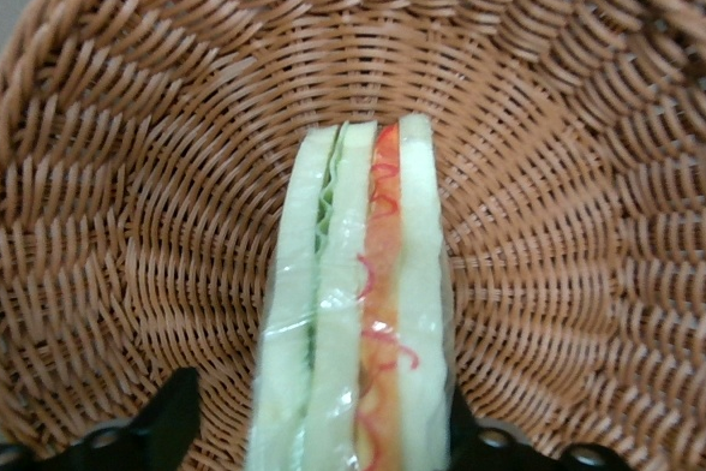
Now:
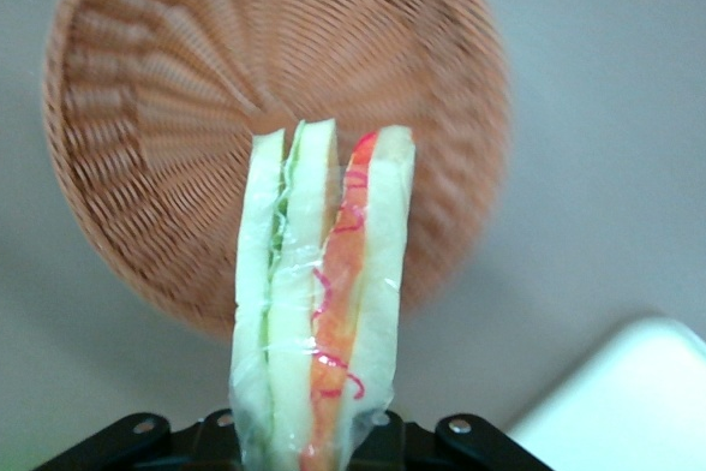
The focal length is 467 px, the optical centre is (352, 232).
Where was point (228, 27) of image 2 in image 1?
[316, 107]
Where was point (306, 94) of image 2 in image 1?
hidden
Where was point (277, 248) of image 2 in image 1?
moved
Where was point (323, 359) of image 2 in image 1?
moved
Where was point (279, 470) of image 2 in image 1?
moved
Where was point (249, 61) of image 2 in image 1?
hidden
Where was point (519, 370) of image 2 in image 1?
out of view
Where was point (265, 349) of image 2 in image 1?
moved
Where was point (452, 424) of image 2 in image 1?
on the gripper
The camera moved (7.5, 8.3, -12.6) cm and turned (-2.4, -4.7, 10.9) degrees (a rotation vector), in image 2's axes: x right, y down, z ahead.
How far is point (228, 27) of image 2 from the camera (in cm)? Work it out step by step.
In image 1: (316, 107)
Lens distortion: small
With the camera's turn undone = (316, 107) rotated by (2.4, 4.7, -10.9) degrees = (329, 92)
Parallax in x = 329 - 228 = 101 px
Pixels from centre = 329 - 352 = -23 px
Depth = (focal length × move right - pixels from centre × move ahead) / parallax = (467 × 7.5 - (-23) × (-12.6)) / 101 = (3502.5 - 289.8) / 101 = 3212.7 / 101 = 31.8 cm
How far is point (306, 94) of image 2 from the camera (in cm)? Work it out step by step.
In image 1: hidden, so can't triangulate
Depth ≈ 32.0 cm
